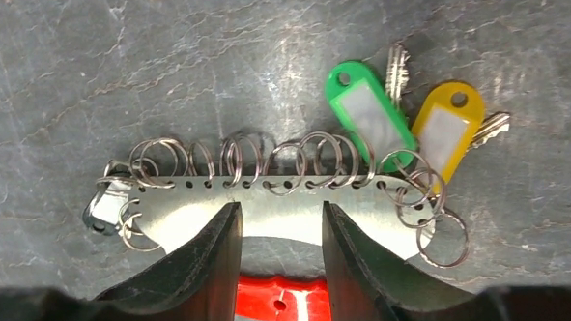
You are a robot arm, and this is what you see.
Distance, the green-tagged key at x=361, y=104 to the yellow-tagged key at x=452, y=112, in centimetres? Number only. 3.4
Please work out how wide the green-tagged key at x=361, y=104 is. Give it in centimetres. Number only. 2.1
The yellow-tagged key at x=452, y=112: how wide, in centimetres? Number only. 2.2
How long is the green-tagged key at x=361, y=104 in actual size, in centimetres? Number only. 4.1
